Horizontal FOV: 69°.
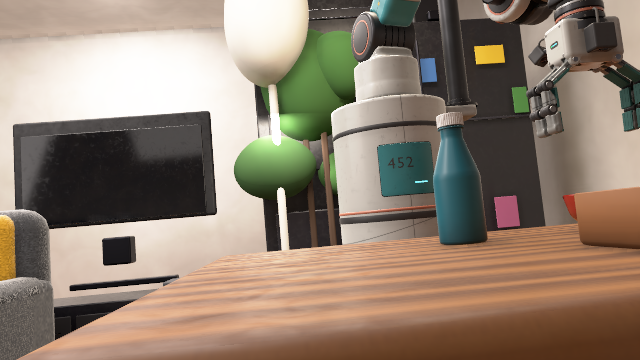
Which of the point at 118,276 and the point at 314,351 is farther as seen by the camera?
the point at 118,276

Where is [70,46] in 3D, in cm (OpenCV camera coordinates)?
(-263.4, -140.9, 490.4)

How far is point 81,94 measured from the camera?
15.959 feet

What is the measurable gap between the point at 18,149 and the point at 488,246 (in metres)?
3.37

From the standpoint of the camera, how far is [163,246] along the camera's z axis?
4.77 m

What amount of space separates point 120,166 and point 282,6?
159.0cm

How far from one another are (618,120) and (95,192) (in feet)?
10.30

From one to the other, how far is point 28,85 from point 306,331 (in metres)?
5.64

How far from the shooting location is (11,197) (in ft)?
15.48

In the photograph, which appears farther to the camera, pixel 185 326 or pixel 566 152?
pixel 566 152

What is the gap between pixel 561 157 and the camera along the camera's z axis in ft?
9.78

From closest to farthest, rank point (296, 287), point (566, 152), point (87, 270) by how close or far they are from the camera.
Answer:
1. point (296, 287)
2. point (566, 152)
3. point (87, 270)

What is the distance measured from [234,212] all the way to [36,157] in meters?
2.10

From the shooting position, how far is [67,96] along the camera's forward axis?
4853mm

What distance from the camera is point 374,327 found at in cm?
19.5

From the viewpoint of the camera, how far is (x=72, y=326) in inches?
108.17

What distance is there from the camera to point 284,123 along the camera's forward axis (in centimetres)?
251.2

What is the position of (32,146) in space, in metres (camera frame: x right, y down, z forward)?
(-1.896, -0.221, 3.064)

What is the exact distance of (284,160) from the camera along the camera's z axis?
2385mm

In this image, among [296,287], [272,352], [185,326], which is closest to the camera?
[272,352]

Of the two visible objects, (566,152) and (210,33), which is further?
(210,33)

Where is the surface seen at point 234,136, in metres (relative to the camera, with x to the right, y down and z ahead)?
(-0.907, -0.462, 4.930)

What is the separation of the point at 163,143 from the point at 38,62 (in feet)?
9.05
